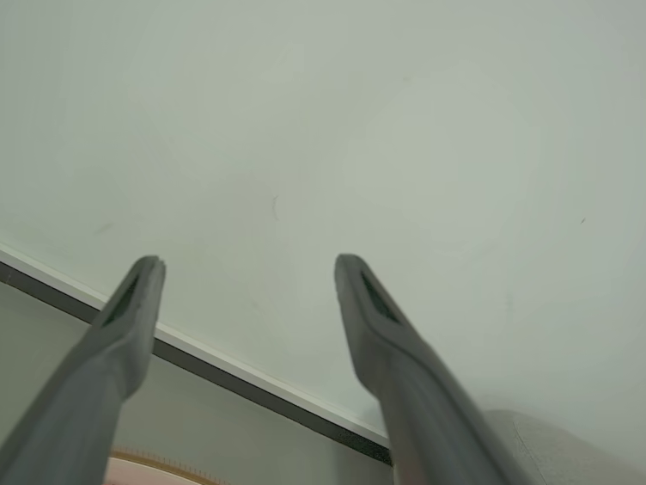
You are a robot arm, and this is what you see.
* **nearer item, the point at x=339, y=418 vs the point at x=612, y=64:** The point at x=612, y=64.
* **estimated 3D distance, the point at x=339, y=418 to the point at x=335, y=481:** 11 centimeters.
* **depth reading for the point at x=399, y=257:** 68 centimeters.
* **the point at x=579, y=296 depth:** 76 centimeters.
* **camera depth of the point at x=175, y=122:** 52 centimeters.
